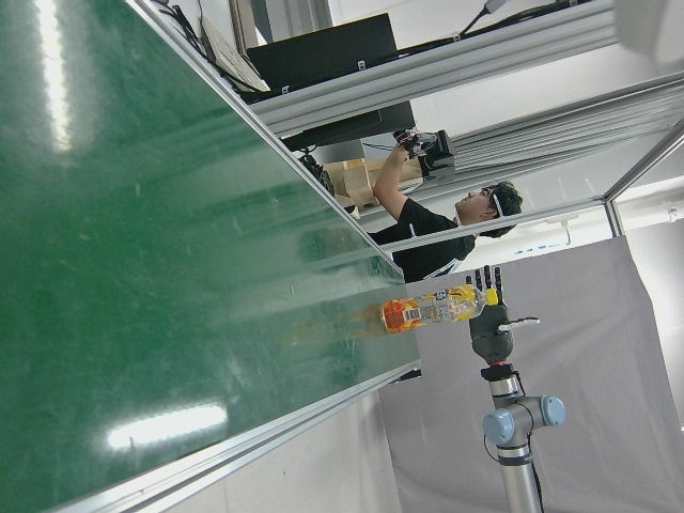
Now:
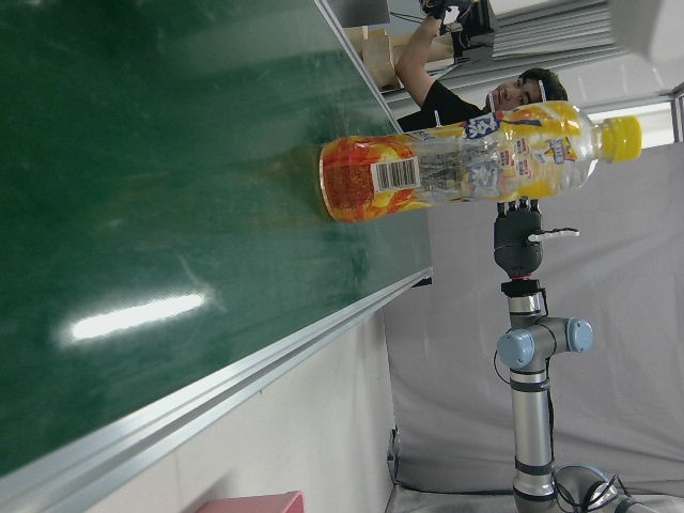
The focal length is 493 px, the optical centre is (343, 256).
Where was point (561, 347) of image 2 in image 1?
[538, 423]
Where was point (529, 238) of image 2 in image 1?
[499, 328]
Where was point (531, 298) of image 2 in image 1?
[508, 381]
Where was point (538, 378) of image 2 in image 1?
[521, 452]
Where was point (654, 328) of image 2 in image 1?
[625, 401]
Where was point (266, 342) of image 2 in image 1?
[310, 402]
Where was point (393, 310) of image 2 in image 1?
[390, 404]
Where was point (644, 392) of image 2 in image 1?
[628, 463]
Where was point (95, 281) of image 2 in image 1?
[252, 364]
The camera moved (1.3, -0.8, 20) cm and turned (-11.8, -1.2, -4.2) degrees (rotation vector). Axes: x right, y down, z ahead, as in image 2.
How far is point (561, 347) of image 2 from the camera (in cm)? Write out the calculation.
Match in image 1: (538, 423)
Lens distortion: small
Corrected for the turn = (538, 423) rotated by (11.8, 1.2, 4.2) degrees = (532, 330)
Parallax in x = 532 - 561 = -29 px
Pixels from centre = 532 - 343 = 189 px
Depth = (focal length × move right - pixels from centre × move ahead) / parallax = (493 × 1.3 - 189 × 20) / (-29) = (640.9 - 3780) / (-29) = -3139.1 / (-29) = 108.2 cm
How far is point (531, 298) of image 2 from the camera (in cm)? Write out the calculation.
Match in image 1: (508, 381)
Lens distortion: small
Corrected for the turn = (508, 381) rotated by (11.8, 1.2, 4.2) degrees = (508, 289)
Parallax in x = 508 - 531 = -23 px
Pixels from centre = 508 - 343 = 165 px
Depth = (focal length × move right - pixels from centre × move ahead) / parallax = (493 × 1.3 - 165 × 20) / (-23) = (640.9 - 3300) / (-23) = -2659.1 / (-23) = 115.6 cm
